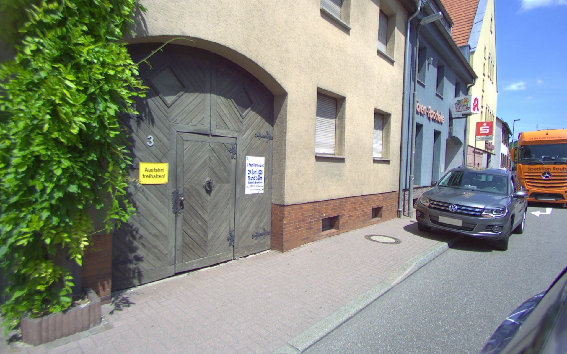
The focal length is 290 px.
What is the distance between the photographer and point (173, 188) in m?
3.80

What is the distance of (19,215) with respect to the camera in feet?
7.16

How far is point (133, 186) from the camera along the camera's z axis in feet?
11.4

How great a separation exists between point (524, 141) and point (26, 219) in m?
19.8

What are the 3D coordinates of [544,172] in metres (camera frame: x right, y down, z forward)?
(13.11, -0.06, 14.50)

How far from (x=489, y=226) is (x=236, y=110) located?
5.32 metres

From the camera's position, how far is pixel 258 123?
15.8 ft

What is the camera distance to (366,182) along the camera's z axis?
7.16 meters

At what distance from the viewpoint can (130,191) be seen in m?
3.46

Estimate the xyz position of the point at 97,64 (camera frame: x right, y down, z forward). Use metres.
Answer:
(-1.52, -0.88, 2.45)

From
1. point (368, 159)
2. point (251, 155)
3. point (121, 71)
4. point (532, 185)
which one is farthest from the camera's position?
point (532, 185)

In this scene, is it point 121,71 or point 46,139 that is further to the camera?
point 121,71

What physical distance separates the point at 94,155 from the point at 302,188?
3457 millimetres

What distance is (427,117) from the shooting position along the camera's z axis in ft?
34.4

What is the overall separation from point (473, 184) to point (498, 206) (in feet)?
4.29

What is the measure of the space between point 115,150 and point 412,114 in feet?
29.0

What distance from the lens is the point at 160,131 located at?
12.0 feet

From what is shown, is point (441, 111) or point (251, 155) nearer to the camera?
point (251, 155)

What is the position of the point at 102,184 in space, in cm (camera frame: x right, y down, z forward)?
(-157, 9, 259)

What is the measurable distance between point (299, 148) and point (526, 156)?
1612 centimetres

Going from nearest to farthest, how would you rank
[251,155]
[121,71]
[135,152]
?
1. [121,71]
2. [135,152]
3. [251,155]

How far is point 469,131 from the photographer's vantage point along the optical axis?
16.3m

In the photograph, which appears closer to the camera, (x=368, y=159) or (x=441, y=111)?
(x=368, y=159)
